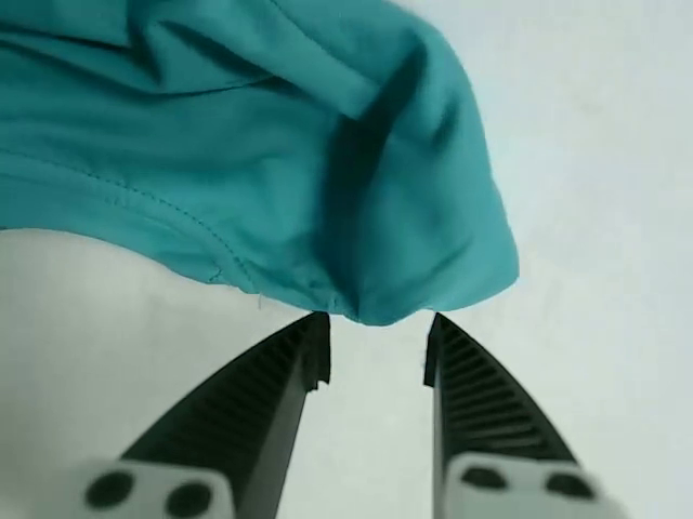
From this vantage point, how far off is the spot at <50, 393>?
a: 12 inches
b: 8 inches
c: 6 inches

b: 8 inches

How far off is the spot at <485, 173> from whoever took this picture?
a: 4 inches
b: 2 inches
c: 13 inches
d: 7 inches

d: 7 inches

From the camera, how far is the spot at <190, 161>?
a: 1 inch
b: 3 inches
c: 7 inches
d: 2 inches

c: 7 inches

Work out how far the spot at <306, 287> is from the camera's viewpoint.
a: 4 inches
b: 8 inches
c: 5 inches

b: 8 inches

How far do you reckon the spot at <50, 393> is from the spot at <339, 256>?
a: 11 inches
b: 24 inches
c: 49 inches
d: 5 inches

d: 5 inches

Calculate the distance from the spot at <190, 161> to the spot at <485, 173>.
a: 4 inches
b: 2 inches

a: 4 inches

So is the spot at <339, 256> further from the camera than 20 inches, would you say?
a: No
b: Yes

a: No

